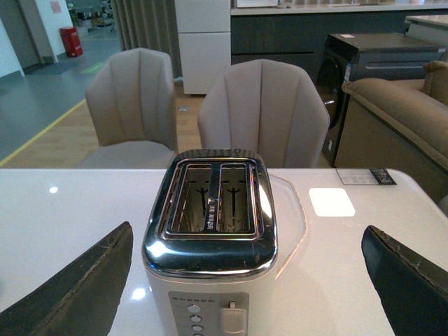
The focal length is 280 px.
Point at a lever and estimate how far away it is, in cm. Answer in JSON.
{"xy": [232, 318], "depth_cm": 29.8}
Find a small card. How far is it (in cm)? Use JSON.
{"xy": [367, 176], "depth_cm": 72.4}
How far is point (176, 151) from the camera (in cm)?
149.0
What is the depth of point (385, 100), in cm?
133.1
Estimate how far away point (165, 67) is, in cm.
133.0
